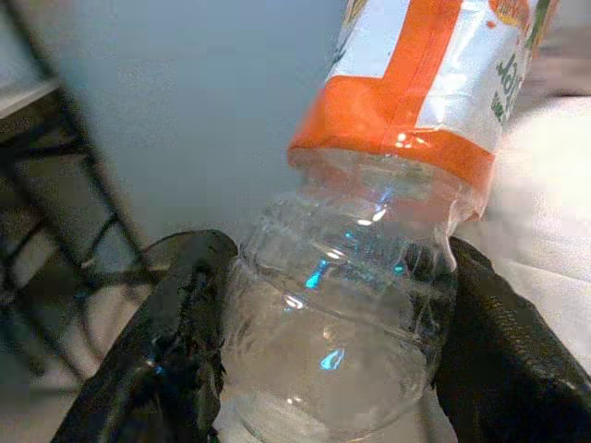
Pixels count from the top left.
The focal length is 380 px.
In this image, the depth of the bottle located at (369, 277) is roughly 7 centimeters.
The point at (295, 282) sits 7 centimeters from the camera.
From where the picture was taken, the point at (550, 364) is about 6 centimeters away.
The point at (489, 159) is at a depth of 7 centimeters.
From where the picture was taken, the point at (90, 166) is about 88 centimeters away.
